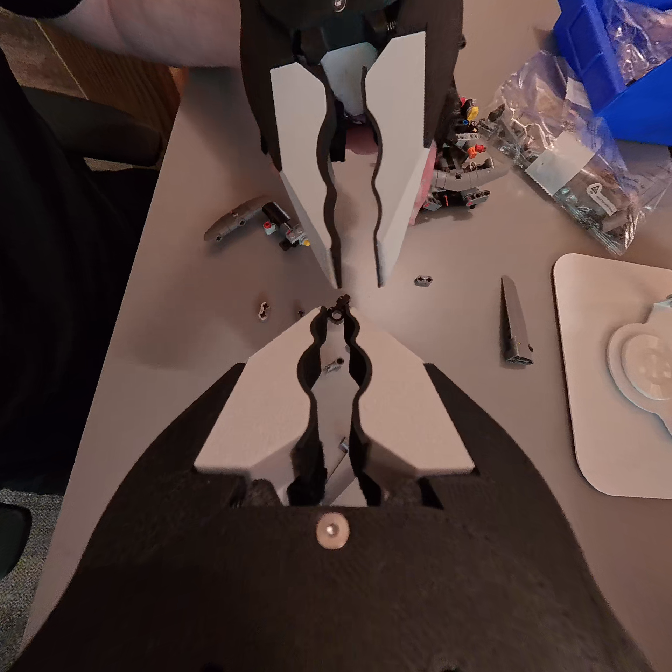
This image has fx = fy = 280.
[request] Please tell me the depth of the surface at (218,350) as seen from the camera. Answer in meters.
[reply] 0.222 meters
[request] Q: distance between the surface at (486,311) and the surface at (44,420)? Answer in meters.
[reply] 0.417 meters
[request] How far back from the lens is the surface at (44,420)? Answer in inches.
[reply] 10.0 inches
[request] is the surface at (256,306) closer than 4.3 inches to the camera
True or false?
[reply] False
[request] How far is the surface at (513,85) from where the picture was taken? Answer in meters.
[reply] 0.322 meters
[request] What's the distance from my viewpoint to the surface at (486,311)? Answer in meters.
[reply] 0.266 meters
